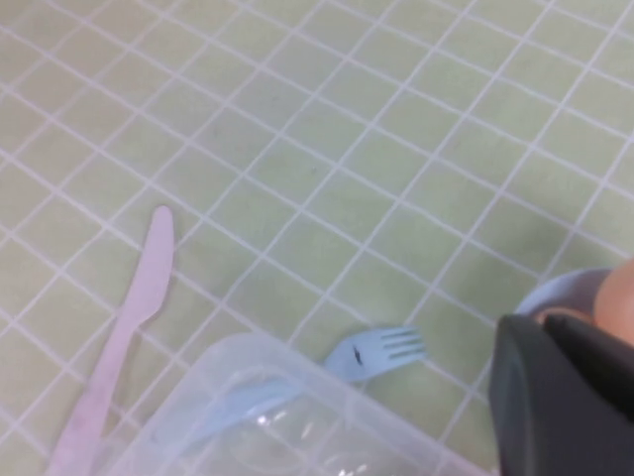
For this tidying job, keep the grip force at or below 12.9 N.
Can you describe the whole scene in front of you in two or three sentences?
A pale green surface with a grid of white lines fills most of the view. A pink knife lies on the left, and a light blue fork lies partly behind a clear container at the bottom. On the right, a dark gripper part is in front of a rounded, pale dish holding something orange-pink.
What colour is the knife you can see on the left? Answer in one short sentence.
The knife is pale pink.
The point at (76, 31): more than 9 inches from the lens or not? Answer yes or no.
Yes.
Distance of the pale blue fork at (373, 351) from the lens? Use inches. Roughly is fine. Write numbers in words.
Thirteen inches.
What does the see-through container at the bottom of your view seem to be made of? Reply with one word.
Plastic
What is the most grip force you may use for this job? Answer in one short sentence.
The most grip force I may use is 12.9 N.
